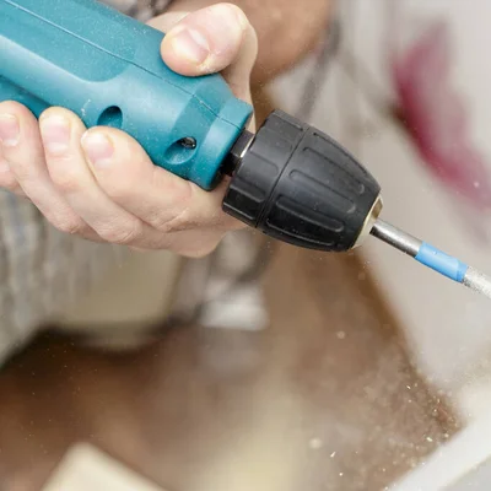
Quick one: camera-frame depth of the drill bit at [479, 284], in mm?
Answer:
399 mm
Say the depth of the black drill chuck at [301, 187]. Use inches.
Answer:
14.2 in
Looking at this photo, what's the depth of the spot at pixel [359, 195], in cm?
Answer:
36.8 cm
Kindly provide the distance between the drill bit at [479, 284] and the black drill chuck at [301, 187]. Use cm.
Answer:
8.7 cm
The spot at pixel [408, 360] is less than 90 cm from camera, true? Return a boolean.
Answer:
True
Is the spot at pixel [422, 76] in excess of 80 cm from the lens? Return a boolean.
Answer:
False
